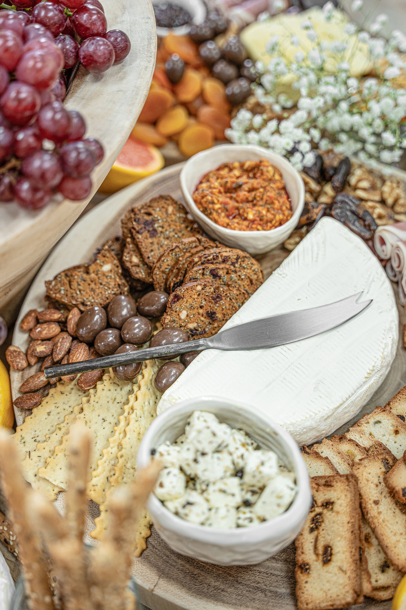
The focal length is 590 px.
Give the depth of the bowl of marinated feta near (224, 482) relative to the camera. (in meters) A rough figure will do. 0.31 meters
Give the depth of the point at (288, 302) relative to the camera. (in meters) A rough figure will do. 0.42 meters
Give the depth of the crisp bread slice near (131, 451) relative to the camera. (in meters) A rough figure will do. 0.36 meters
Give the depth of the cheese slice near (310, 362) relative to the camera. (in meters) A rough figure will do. 0.39 meters
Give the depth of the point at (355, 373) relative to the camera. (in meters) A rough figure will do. 0.39 meters
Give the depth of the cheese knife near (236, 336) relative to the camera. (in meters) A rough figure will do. 0.39 meters
